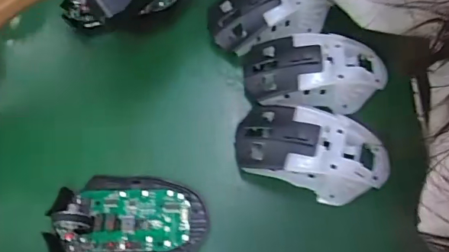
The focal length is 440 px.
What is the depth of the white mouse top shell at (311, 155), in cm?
32.5
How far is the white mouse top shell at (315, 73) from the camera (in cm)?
35.5
